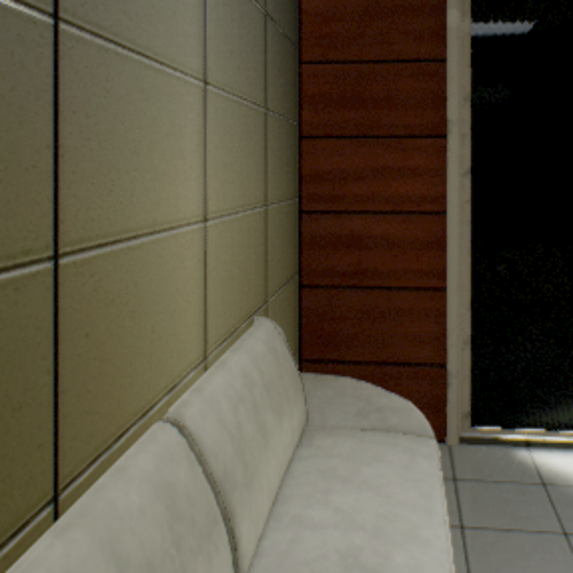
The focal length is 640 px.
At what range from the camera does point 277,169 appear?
11.7 feet

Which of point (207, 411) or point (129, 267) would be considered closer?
point (129, 267)

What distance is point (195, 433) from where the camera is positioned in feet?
6.35

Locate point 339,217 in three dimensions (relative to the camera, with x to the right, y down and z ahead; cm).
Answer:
(37, -49, 426)

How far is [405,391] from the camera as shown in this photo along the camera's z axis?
4.39 m

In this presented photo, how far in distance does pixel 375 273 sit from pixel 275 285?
3.06 feet

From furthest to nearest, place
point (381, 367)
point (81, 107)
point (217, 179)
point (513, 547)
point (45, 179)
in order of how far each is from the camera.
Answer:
point (381, 367), point (513, 547), point (217, 179), point (81, 107), point (45, 179)

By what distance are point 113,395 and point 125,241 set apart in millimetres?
384

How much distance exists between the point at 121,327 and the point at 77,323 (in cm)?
23

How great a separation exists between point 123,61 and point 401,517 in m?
1.71

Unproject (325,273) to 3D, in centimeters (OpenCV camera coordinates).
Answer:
(28, -12, 435)

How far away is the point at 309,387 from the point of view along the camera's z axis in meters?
3.55

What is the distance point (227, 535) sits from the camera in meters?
1.91

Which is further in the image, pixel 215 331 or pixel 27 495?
pixel 215 331

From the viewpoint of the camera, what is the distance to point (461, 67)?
4074 mm

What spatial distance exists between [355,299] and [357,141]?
1.06 m

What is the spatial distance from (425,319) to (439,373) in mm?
365

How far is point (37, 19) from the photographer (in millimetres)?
1236

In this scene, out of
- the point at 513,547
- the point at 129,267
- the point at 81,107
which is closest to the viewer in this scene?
the point at 81,107

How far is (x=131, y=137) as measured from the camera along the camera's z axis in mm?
1695

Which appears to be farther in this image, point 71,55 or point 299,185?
point 299,185

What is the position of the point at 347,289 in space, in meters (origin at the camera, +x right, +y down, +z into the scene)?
(0.42, -0.01, 4.34)

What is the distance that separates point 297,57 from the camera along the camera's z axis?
4.05 m
